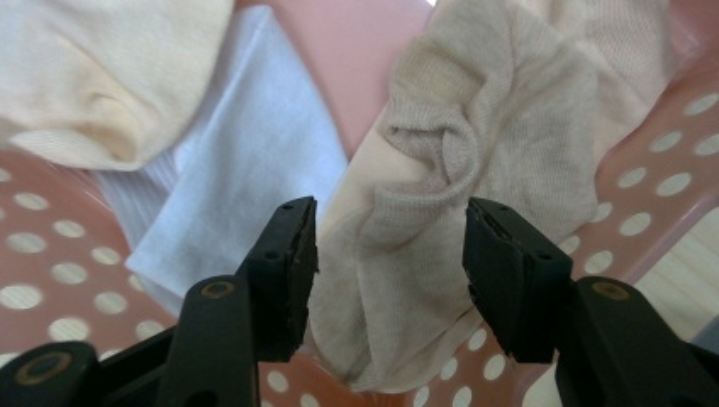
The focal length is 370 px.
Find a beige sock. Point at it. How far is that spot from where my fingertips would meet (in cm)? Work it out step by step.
Where the fingertips would meet: at (387, 231), depth ≈ 11.2 cm
Beige sock: at (507, 85), depth ≈ 11.8 cm
Forward = object depth - fingertip depth = 11.8 - 11.2 = 0.6 cm
Right of the fingertips ≈ 3.9 cm
Down from the fingertips ≈ -4.7 cm
Total distance = sqrt(forward^2 + right^2 + down^2) = sqrt(0.6^2 + 3.9^2 + (-4.7)^2) = 6.1 cm
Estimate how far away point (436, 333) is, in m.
0.135
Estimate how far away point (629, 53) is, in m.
0.121
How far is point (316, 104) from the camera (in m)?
0.130
